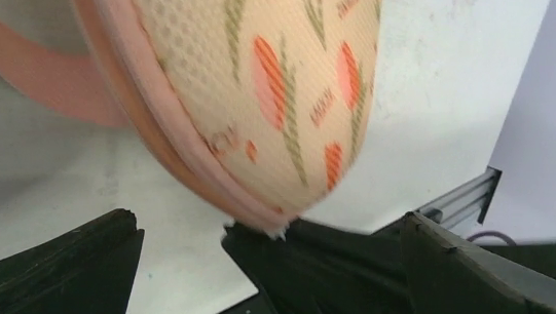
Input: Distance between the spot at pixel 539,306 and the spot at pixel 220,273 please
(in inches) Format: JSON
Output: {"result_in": 8.5}
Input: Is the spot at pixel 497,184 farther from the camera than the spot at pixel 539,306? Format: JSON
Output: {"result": true}
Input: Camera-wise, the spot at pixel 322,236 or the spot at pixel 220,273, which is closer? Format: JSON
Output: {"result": "spot at pixel 322,236"}
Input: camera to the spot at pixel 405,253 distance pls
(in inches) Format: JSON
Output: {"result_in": 5.6}
